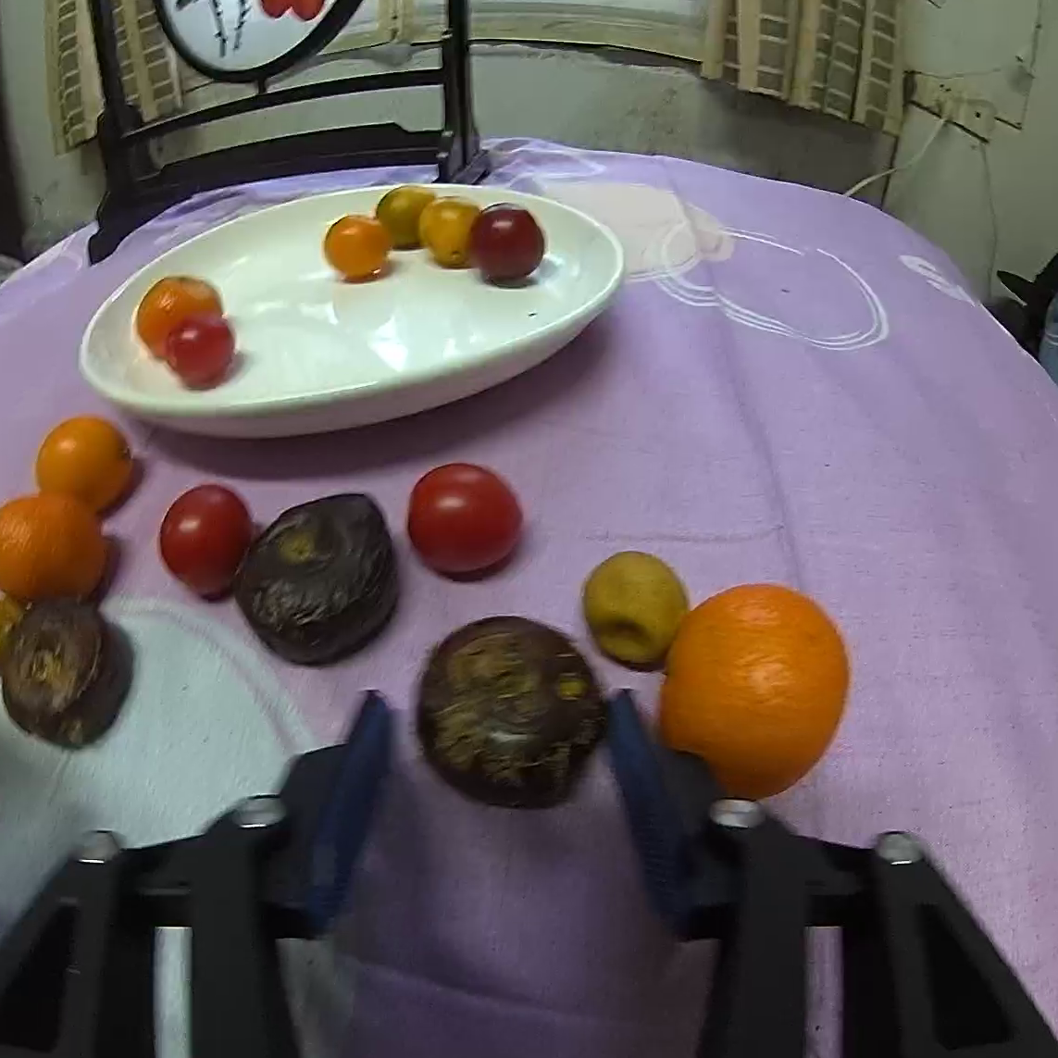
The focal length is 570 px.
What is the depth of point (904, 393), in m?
0.211
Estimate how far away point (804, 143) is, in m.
0.708
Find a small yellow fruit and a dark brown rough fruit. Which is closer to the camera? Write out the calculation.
Small yellow fruit: pixel (633, 591), depth ≈ 12.9 cm
Dark brown rough fruit: pixel (509, 721), depth ≈ 10.9 cm
Compare the depths: 10.9 < 12.9
Closer to the camera: dark brown rough fruit
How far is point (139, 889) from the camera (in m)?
0.060
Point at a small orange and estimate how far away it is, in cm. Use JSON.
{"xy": [756, 663], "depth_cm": 9.7}
